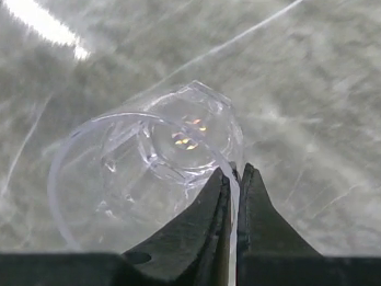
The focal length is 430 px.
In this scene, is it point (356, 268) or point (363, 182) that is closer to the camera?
point (356, 268)

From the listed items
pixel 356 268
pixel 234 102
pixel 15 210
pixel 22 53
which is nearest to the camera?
pixel 356 268

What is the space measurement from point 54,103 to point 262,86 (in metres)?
0.167

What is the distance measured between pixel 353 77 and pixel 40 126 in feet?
0.822

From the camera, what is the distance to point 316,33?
299 mm

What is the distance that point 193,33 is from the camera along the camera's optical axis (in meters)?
0.322

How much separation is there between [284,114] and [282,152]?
2.9 cm

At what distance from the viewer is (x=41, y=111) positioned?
0.364 m

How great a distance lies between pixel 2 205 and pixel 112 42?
0.555ft

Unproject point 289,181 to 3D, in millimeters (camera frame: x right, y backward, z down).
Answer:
(75, -322, 29)

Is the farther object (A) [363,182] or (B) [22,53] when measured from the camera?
(B) [22,53]

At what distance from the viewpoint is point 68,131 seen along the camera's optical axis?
0.361 metres

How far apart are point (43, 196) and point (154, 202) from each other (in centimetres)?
9.6

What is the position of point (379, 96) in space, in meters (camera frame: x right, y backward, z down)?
(0.136, -0.295, -0.034)

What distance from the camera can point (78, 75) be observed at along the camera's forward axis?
351 millimetres

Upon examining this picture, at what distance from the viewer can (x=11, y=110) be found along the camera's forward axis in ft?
1.216

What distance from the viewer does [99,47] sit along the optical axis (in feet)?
1.123

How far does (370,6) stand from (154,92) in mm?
173

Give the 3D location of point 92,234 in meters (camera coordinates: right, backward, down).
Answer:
(-0.079, -0.372, 0.074)

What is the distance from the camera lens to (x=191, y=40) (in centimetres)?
32.3

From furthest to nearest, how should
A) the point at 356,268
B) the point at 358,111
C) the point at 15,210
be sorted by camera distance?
the point at 15,210 → the point at 358,111 → the point at 356,268

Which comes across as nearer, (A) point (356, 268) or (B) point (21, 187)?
(A) point (356, 268)

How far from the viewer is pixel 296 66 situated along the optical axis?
0.306 metres
